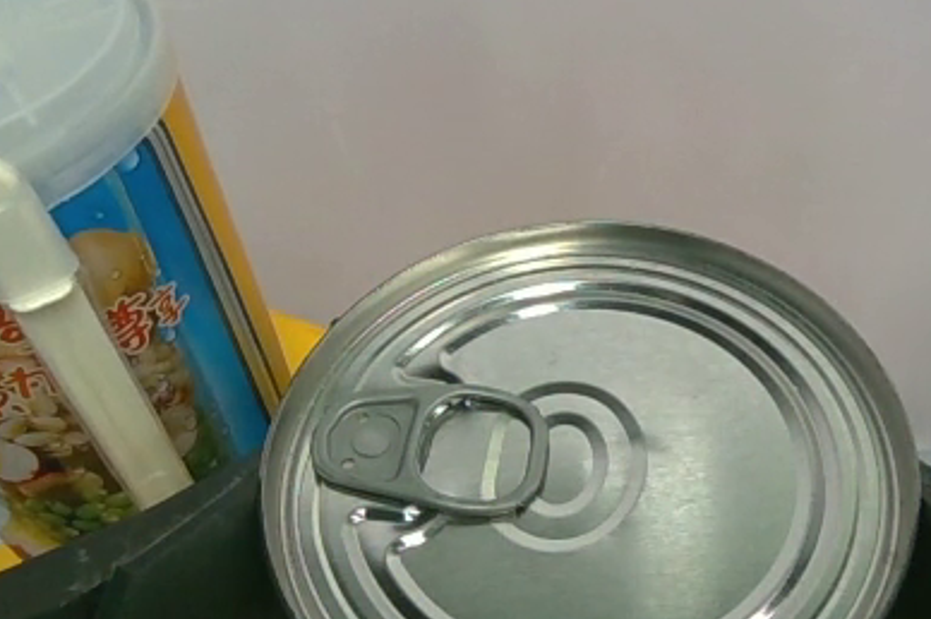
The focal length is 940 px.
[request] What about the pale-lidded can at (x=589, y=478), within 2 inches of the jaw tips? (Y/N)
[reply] Y
